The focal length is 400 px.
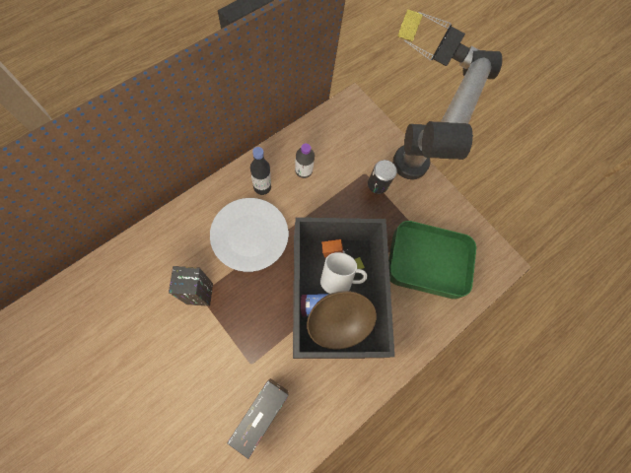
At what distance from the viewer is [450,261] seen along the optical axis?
1.30 meters

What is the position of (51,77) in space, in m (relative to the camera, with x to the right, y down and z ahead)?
(-1.396, -0.843, 2.116)

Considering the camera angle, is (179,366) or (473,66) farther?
(473,66)

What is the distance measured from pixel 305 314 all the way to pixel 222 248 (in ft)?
1.13

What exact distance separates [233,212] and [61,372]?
0.66 metres

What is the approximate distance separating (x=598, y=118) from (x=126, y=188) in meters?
2.51

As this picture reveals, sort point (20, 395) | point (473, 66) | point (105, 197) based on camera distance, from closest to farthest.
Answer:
1. point (20, 395)
2. point (105, 197)
3. point (473, 66)

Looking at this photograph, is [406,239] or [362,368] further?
[406,239]

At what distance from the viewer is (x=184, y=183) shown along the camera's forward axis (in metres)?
1.52

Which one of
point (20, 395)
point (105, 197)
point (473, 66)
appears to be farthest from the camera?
point (473, 66)

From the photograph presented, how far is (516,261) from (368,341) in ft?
1.87

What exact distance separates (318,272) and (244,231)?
0.899ft

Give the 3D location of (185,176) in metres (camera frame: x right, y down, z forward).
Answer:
(-0.483, -0.222, 1.490)

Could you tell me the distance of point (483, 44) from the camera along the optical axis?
2.40 m

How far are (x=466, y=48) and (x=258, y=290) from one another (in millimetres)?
1127

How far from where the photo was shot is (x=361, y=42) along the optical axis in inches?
92.15

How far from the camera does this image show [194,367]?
3.767 feet

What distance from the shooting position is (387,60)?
231.5 cm

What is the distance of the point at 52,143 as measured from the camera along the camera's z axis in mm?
974

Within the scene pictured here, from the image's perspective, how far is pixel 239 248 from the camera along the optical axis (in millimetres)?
1261

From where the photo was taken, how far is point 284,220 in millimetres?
1283

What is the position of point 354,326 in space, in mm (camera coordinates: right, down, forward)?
(109, 252, 1116)
